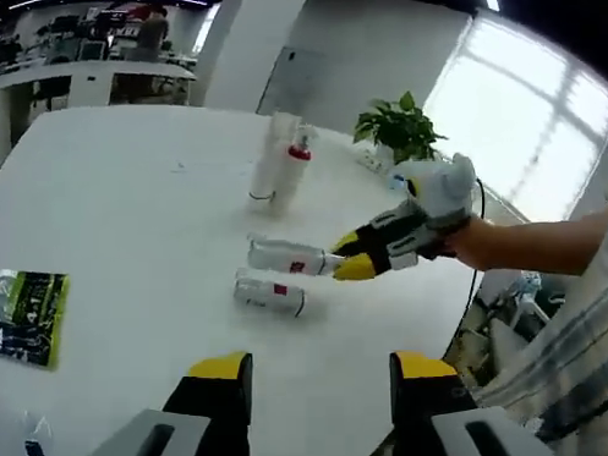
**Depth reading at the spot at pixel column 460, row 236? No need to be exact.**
I'd estimate 26 cm.

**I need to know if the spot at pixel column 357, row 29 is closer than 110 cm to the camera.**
No.

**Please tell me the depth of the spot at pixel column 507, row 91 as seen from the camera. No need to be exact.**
Roughly 156 cm from the viewpoint.

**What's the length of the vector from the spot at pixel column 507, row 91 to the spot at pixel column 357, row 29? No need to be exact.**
That's roughly 184 cm.

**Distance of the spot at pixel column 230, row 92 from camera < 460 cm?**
Yes.

